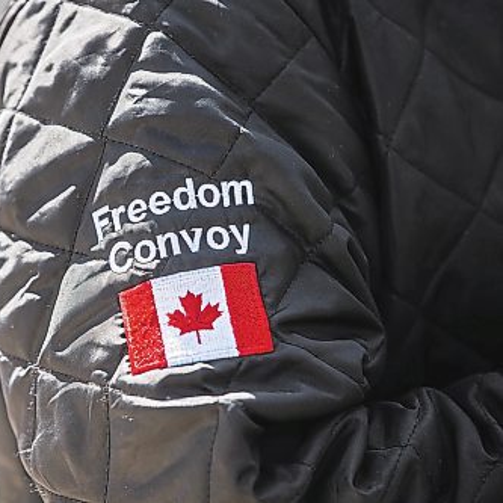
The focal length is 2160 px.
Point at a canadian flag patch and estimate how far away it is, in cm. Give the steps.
Position in the image: (195, 317)
Edge pixels: (126, 330), (263, 305)
Apparent span = sqrt((263 - 126)**2 + (330 - 305)**2) = 139 px
Actual span ~ 6.7 cm
Depth = focal length * actual span / apparent span = 2160 * 6.7 / 139 = 104.1 cm
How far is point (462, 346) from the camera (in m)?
1.136
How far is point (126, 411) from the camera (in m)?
1.024
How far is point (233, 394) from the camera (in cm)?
101.2
